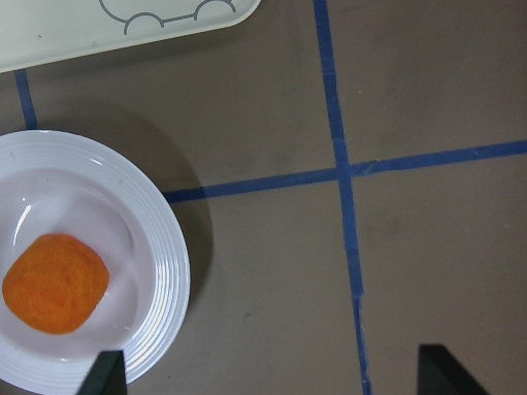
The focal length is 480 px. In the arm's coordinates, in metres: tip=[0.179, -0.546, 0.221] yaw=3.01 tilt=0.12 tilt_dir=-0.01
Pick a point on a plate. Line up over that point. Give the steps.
Plate: at (30, 184)
Going straight down, the gripper lands at: (282, 219)
Error right in the image ~ -0.200 m
Error up in the image ~ 0.034 m
Image right, in the arm's axes = (cos(yaw), sin(yaw)) = (cos(3.01), sin(3.01)) = (-0.991, 0.131)
Image up, in the arm's axes = (-sin(yaw), cos(yaw)) = (-0.131, -0.991)
Move = error right * image right + error up * image up = -0.200 * (-0.991, 0.131) + 0.034 * (-0.131, -0.991) = (0.194, -0.060) m
New position = tip + move = (0.179, -0.546) + (0.194, -0.060) = (0.373, -0.606) m
Distance to move = sqrt(0.194**2 + (-0.060)**2) = 0.203 m
Lined up before the move (within 0.02 m)? 0.203 >= 0.02, so no
